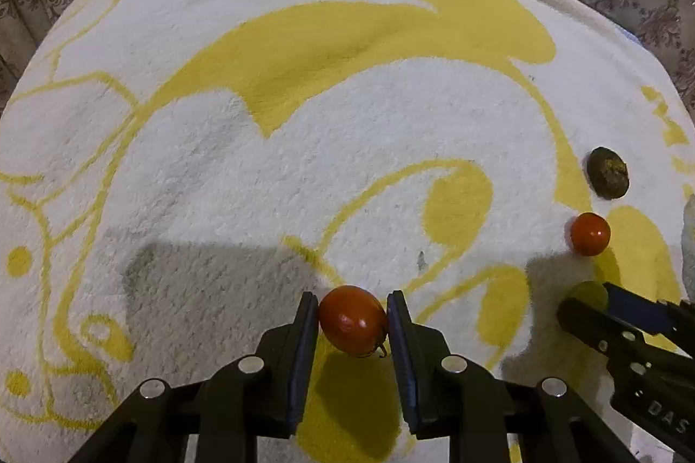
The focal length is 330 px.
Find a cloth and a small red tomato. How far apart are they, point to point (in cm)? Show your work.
Cloth: pixel (248, 119), depth: about 16.7 cm
Small red tomato: pixel (351, 312), depth: about 11.3 cm
Gap in the image plane: about 10.2 cm
Depth gap = 16.7 - 11.3 = 5.4 cm
Distance = sqrt(gap in the image plane^2 + depth gap^2) = sqrt(10.2^2 + 5.4^2) = 11.5 cm
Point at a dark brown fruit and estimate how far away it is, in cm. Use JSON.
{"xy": [606, 168], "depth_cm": 18.7}
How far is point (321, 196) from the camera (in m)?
0.164
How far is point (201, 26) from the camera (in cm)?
18.3
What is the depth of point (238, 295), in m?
0.142
